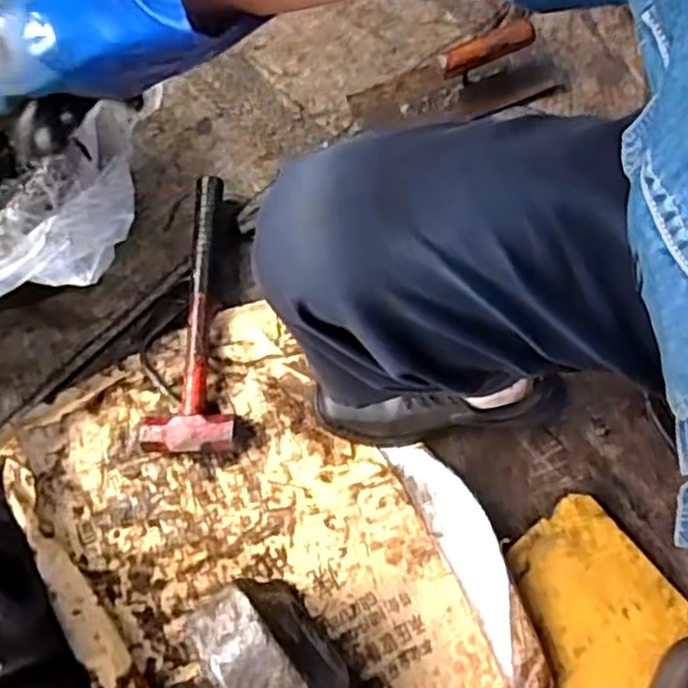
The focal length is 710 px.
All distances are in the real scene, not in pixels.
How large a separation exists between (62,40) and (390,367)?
0.274m

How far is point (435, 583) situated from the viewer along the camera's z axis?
0.738m

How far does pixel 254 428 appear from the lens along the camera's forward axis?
0.806 metres

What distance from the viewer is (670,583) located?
2.411ft

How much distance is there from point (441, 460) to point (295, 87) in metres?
0.506

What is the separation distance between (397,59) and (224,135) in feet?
0.801

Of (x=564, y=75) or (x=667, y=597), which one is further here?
(x=564, y=75)

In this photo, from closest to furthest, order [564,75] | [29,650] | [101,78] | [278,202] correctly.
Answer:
[278,202] → [101,78] → [29,650] → [564,75]

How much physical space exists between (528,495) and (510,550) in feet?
0.208

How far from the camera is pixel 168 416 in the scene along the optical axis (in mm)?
815

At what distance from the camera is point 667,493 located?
76.6 cm

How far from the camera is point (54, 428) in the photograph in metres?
0.803

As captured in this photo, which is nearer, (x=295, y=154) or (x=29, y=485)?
(x=29, y=485)

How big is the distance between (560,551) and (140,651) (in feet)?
1.466

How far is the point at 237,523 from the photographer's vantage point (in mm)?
776

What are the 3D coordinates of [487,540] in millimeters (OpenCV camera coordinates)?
(149, 201, 739)

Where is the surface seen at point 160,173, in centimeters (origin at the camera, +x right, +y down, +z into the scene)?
(-23.0, -21.6, 89.8)

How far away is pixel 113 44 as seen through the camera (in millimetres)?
408

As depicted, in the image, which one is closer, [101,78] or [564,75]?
[101,78]

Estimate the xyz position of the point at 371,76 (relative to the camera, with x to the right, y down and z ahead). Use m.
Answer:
(0.036, -0.348, 0.915)

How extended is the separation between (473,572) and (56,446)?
47.2 centimetres

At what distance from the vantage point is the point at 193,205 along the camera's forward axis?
0.881 m

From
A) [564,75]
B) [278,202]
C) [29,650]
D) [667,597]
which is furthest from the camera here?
[564,75]
